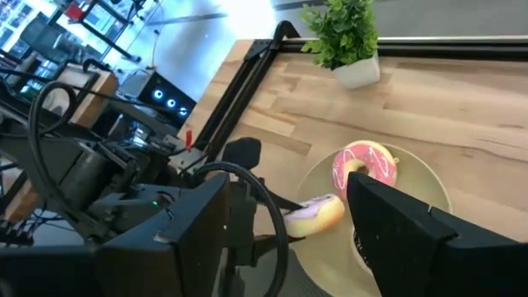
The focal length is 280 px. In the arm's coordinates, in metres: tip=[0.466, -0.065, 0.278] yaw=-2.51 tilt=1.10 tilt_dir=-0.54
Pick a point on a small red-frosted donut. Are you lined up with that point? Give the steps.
Small red-frosted donut: at (362, 154)
Spot straight below the gripper: (441, 277)
Error right in the image ≈ -0.040 m
Error up in the image ≈ 0.143 m
Image right, in the arm's axes = (cos(yaw), sin(yaw)) = (cos(-2.51), sin(-2.51)) = (-0.807, -0.590)
Image up, in the arm's axes = (-sin(yaw), cos(yaw)) = (0.590, -0.807)
Move = error right * image right + error up * image up = -0.040 * (-0.807, -0.590) + 0.143 * (0.590, -0.807) = (0.117, -0.092) m
New position = tip + move = (0.466, -0.065) + (0.117, -0.092) = (0.583, -0.157) m
Length of the move = sqrt(0.117^2 + (-0.092)^2) = 0.149 m
Lined up (within 0.02 m)? 0.149 >= 0.02, so no
